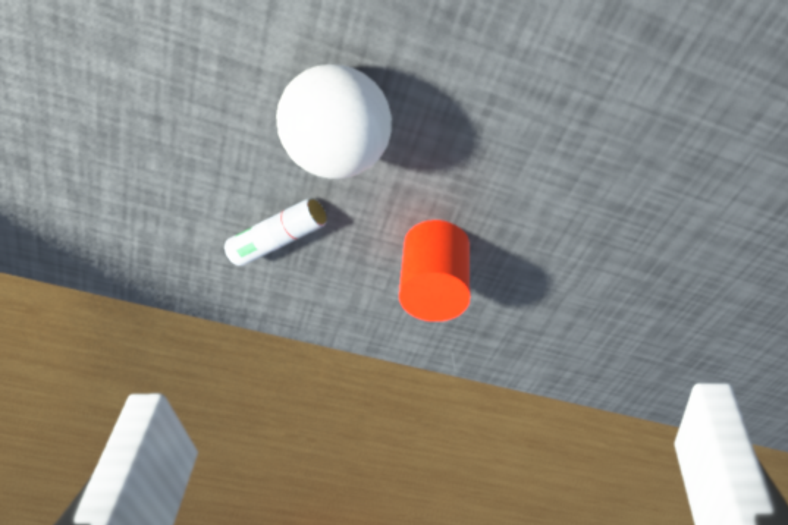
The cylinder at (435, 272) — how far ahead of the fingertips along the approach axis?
approx. 14.5 centimetres
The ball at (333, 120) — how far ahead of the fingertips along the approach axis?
approx. 14.1 centimetres
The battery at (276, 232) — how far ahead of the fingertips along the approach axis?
approx. 16.7 centimetres
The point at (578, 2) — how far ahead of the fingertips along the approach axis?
approx. 18.1 centimetres
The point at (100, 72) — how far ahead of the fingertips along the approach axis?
approx. 18.0 centimetres
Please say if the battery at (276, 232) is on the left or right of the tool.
left
